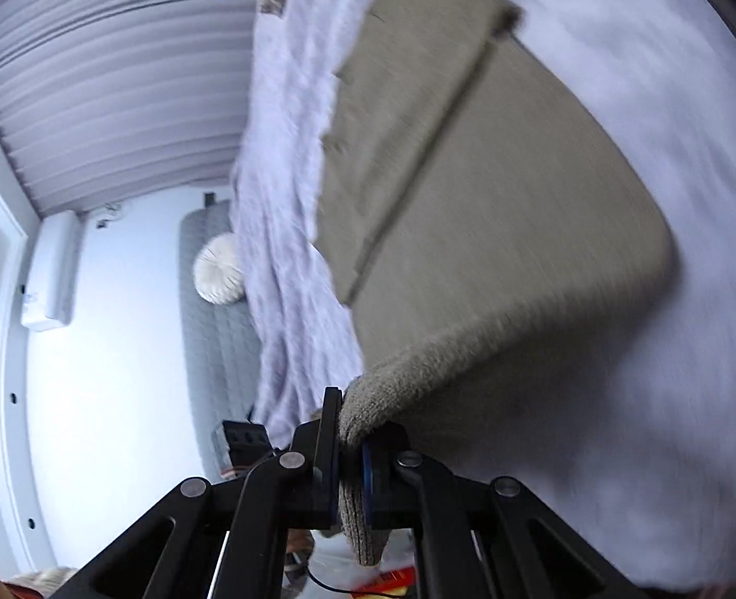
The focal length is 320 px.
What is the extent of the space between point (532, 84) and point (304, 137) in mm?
480

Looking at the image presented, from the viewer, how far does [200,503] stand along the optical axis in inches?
2.11

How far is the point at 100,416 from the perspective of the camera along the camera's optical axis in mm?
1274

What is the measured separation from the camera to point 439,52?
182 mm

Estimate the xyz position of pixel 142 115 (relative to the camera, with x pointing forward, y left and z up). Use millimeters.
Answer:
(1396, 1370, 1187)

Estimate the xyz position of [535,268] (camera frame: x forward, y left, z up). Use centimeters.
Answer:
(14.8, -8.5, 1.7)

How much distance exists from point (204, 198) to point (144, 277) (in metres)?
0.77

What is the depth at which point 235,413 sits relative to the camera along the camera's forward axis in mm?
1281

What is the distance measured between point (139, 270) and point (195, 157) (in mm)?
903

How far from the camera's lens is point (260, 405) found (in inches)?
41.05

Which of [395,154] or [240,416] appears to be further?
[240,416]

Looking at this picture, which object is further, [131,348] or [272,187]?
[131,348]

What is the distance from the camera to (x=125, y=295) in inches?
64.45

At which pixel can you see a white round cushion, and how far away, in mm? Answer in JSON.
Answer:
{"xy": [220, 267], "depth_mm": 1466}

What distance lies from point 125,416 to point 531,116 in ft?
6.59

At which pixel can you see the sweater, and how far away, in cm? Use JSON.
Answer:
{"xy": [500, 210], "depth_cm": 16.6}

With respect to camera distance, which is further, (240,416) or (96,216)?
(96,216)

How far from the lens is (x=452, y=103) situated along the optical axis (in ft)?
0.60

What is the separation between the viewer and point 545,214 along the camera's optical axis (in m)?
0.14
